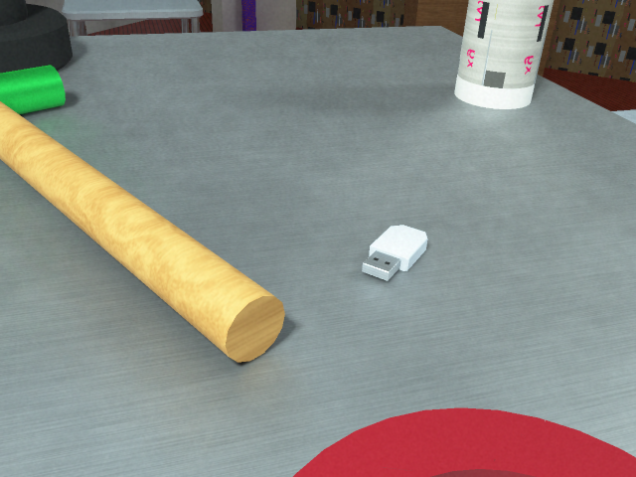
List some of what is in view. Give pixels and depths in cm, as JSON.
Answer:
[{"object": "USB stick", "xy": [395, 251], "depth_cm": 25.5}]

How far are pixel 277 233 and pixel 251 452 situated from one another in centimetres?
12.2

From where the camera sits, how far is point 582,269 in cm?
26.2

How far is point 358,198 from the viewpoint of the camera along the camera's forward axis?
31.1cm

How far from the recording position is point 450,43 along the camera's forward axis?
60.1 cm

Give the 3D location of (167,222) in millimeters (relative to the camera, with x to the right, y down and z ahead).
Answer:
(-58, -6, 237)

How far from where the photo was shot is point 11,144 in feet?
0.985

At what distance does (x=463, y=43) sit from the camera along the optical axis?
0.440 m

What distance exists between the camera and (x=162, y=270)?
0.704 ft

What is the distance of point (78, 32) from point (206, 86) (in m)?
1.707

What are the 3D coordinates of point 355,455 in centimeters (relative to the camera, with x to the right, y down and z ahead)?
(0.9, 5.2, 14.5)

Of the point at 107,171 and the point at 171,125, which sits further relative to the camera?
the point at 171,125

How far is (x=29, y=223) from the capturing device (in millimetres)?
278

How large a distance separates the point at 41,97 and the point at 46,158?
0.129 m

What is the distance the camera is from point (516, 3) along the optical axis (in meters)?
0.400

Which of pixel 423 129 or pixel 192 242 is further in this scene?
pixel 423 129

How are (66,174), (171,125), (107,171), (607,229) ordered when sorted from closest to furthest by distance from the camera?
(66,174) < (607,229) < (107,171) < (171,125)

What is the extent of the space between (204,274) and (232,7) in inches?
126.23
